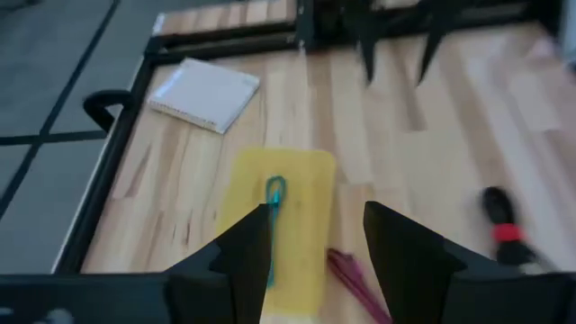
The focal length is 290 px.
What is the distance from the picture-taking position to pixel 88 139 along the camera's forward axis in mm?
1720

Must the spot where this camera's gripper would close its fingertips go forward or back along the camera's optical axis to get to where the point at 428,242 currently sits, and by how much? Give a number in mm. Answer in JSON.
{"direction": "back", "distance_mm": 38}

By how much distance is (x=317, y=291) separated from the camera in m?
0.344

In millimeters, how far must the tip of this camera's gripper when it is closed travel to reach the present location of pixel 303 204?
295

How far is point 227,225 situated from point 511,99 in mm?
467

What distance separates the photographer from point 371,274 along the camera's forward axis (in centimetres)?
34.4

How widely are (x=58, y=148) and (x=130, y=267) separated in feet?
5.855

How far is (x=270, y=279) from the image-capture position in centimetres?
35.6

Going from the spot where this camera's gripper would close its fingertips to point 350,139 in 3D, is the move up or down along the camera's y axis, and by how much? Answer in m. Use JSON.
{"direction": "up", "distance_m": 0.058}

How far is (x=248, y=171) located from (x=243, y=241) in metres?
0.342

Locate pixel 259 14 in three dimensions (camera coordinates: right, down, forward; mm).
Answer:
(-70, -333, 645)

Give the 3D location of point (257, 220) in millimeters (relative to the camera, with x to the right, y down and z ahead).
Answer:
(-10, 17, 88)

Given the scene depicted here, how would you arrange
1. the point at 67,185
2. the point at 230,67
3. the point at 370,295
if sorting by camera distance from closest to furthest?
the point at 370,295
the point at 230,67
the point at 67,185

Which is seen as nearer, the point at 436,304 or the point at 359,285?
the point at 436,304

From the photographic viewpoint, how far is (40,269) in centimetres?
132.3

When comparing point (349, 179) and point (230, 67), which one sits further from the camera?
point (230, 67)

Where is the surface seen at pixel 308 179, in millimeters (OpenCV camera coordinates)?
(25, 21, 417)

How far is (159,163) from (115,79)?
1906mm

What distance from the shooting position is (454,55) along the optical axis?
0.505m

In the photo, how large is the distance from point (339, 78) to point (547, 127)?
0.314m

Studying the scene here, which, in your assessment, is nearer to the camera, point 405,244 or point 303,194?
point 405,244

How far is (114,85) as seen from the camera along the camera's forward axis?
195.7cm

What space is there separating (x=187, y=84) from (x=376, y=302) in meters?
0.478

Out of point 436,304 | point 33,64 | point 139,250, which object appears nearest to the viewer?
point 436,304

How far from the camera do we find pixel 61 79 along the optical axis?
2.083m

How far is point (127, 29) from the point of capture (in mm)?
2300

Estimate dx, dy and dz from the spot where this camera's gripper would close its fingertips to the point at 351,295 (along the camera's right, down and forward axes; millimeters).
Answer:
(60, 133, 227)
